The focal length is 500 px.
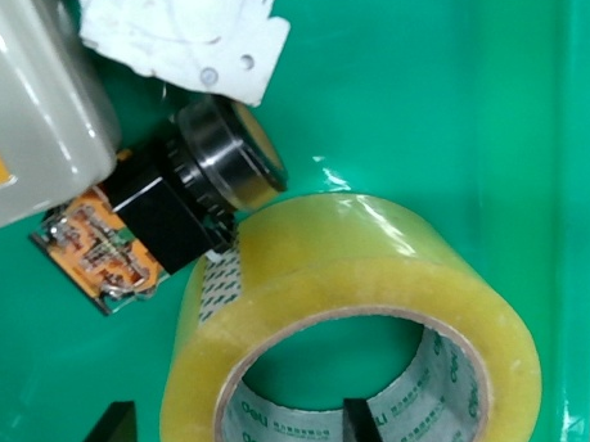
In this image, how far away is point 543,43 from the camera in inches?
5.47

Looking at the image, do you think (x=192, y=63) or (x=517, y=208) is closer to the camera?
(x=192, y=63)

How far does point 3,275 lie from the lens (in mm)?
160

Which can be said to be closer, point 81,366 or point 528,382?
point 528,382

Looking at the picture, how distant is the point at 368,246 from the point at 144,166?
0.062m

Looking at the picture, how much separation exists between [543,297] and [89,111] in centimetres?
15.0

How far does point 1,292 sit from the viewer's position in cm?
16.2

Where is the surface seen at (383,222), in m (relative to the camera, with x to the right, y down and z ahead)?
(0.026, 0.001, 0.147)

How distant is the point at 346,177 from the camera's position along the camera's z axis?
16.4 cm

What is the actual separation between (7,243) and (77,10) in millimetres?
77

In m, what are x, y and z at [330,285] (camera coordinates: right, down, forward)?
(0.009, 0.016, 0.124)

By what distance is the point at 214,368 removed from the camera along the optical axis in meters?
0.128

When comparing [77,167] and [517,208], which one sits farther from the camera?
[517,208]

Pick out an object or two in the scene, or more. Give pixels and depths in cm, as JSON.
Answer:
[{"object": "green tray", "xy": [499, 112], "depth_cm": 15.7}, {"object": "tape", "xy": [370, 260], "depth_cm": 12.5}, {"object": "black round component", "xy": [178, 195], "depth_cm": 12.9}]

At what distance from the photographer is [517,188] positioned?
162 mm

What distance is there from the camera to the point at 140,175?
0.422ft

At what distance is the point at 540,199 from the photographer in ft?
0.512

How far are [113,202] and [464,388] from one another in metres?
0.121
